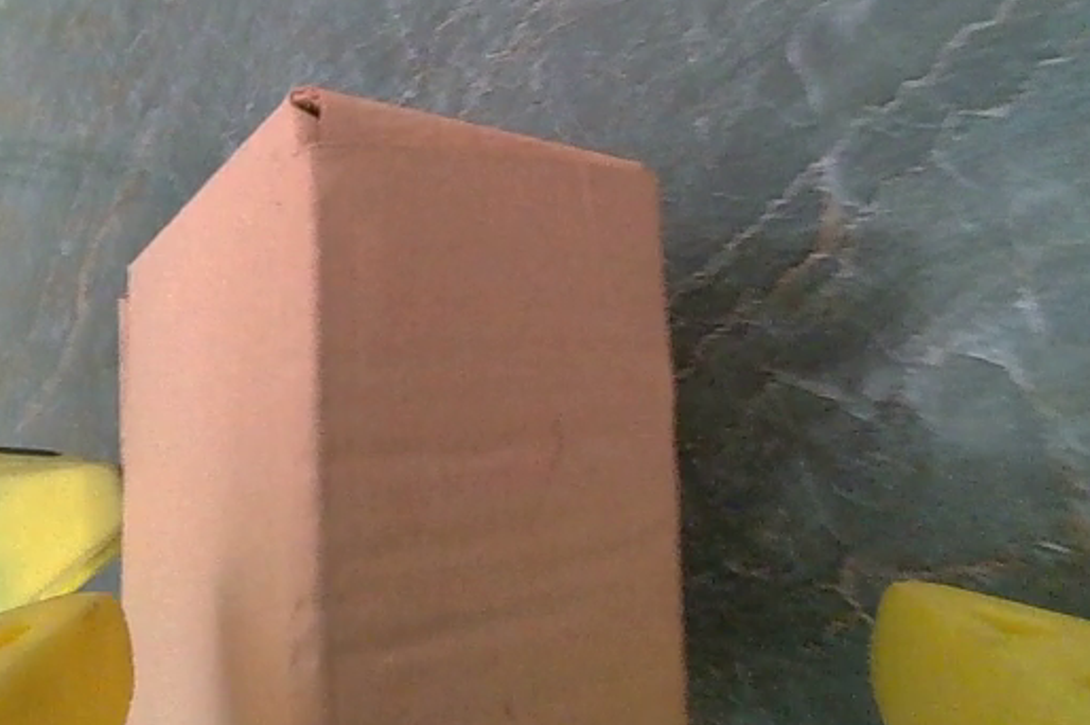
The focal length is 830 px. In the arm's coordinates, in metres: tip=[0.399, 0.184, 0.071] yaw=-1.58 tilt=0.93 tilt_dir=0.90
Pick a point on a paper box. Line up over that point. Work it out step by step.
Paper box: at (403, 520)
Where the gripper would land: (740, 553)
Error right in the image ≈ 0.012 m (measured in the arm's xy plane; from this camera angle, the point appears left of the landing spot)
Error up in the image ≈ 0.016 m
Image right, in the arm's axes = (cos(yaw), sin(yaw)) = (cos(-1.58), sin(-1.58)) = (-0.009, -1.000)
Image up, in the arm's axes = (-sin(yaw), cos(yaw)) = (1.000, -0.009)
Move = error right × image right + error up × image up = 0.012 × (-0.009, -1.000) + 0.016 × (1.000, -0.009) = (0.016, -0.012) m
New position = tip + move = (0.399, 0.184) + (0.016, -0.012) = (0.415, 0.172) m
Distance to move = √(0.016² + (-0.012)²) = 0.02000 m
Lined up already (within 0.02 m)? 0.02000 ≥ 0.02, so no
